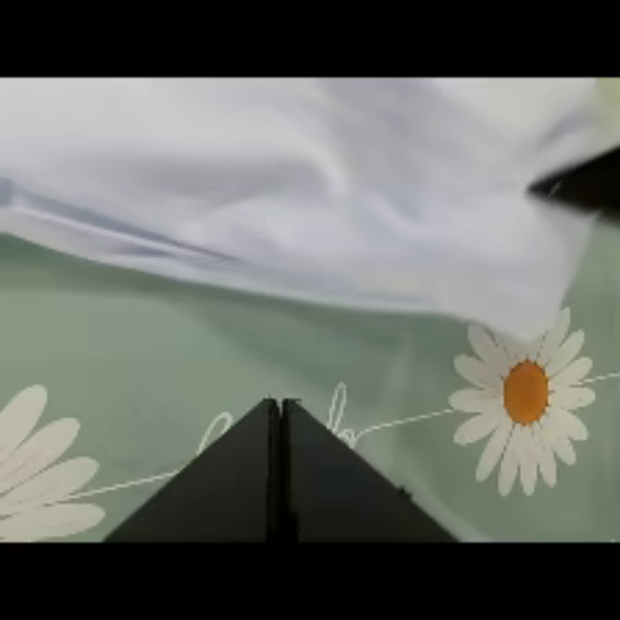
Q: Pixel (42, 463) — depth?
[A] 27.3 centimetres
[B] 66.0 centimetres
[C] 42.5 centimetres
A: A
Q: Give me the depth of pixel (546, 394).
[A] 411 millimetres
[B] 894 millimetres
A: A
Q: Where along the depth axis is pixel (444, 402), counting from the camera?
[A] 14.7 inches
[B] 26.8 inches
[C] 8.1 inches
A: A
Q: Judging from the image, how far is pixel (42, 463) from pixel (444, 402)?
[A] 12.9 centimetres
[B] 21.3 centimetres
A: B
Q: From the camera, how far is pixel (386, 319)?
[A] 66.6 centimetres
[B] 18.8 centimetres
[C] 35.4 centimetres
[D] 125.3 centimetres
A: C
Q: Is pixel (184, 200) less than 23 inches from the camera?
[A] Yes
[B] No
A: A
